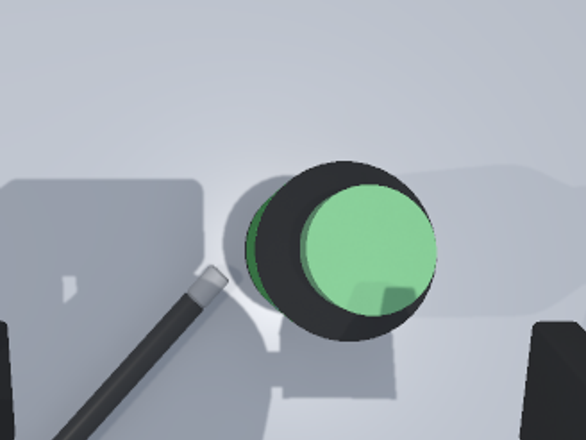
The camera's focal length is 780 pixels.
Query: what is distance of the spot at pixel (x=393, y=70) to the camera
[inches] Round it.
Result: ~12 inches.
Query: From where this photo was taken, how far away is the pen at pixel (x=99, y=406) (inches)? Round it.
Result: ~11 inches.
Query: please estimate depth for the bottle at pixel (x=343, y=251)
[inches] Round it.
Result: ~7 inches.
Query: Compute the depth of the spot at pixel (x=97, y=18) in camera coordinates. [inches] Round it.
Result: ~11 inches.
